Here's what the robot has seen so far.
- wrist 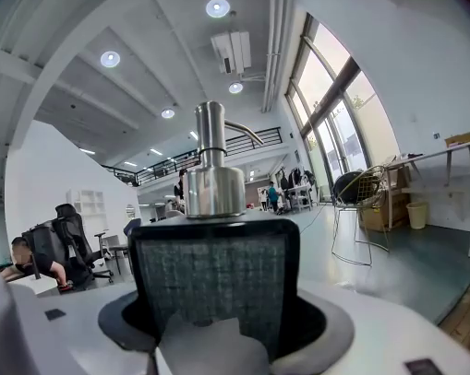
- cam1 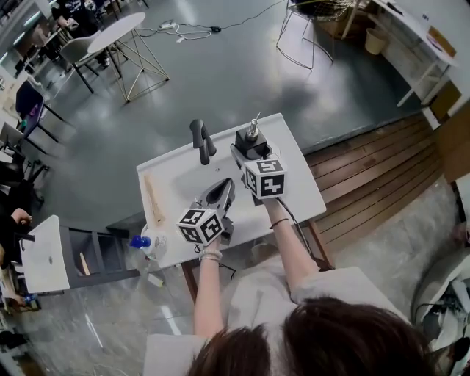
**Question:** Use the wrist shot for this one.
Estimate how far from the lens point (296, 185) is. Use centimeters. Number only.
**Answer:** 459

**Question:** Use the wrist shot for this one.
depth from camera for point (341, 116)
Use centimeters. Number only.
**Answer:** 263

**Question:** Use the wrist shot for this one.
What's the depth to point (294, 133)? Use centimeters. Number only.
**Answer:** 481

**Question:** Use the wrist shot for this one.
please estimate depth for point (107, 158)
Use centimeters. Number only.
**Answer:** 636

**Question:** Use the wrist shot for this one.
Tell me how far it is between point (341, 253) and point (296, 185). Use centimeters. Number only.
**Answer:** 375

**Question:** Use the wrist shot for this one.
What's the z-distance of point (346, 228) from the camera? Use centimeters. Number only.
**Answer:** 162

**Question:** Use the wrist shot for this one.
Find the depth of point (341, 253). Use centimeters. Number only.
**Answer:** 106

